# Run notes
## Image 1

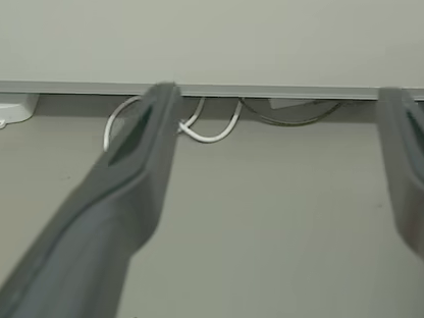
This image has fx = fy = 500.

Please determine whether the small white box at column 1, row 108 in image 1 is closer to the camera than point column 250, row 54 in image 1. No.
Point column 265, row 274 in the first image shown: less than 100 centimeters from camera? Yes.
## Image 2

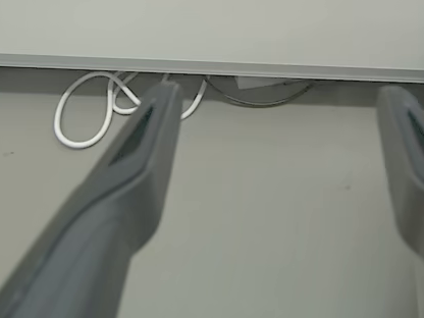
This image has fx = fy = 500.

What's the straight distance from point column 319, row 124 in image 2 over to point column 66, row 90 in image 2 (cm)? 37.7
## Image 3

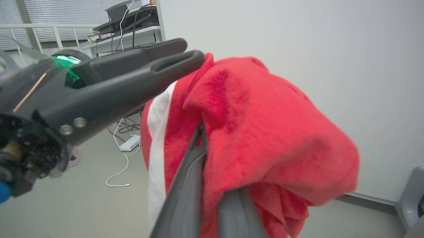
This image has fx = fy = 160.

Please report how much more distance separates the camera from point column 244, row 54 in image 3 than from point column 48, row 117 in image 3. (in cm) 54.1
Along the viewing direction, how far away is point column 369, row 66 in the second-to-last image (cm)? 61.9
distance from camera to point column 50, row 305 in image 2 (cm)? 7.0
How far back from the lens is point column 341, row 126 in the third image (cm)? 53.7
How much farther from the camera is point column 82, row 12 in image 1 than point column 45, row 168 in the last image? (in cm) 59.5
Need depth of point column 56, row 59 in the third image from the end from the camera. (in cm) 73.8
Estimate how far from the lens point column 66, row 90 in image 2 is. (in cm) 77.0
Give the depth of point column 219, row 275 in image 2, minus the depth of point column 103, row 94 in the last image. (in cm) 44.6
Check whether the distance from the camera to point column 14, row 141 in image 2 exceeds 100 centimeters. No.
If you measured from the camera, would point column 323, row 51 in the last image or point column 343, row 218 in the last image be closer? point column 323, row 51 in the last image
